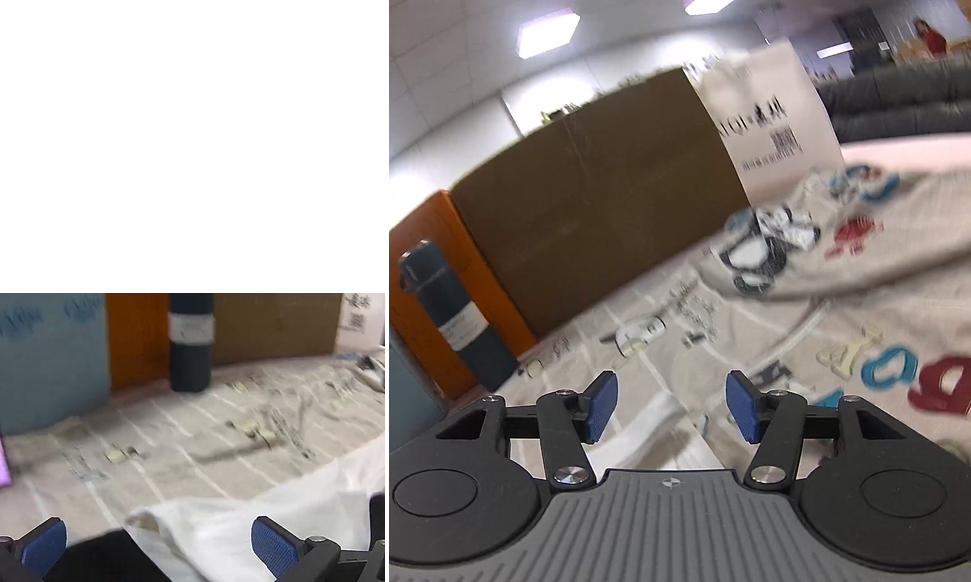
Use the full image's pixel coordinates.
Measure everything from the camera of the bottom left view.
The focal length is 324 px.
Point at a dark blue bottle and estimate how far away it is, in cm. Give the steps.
Pixel: (189, 317)
Opposite edges: (168, 316), (213, 316)
Apparent span = 213 − 168 = 45 px
True span ≈ 6.2 cm
Depth = focal length × true span / apparent span = 324 × 6.2 / 45 = 44.6 cm
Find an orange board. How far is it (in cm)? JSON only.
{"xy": [142, 300], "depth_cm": 44.0}
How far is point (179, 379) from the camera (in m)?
0.464
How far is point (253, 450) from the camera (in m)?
0.294
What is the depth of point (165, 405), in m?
0.422
